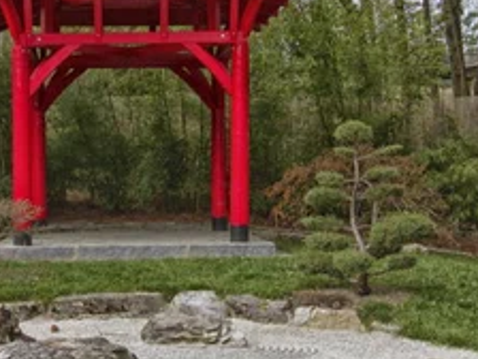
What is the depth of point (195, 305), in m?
5.410
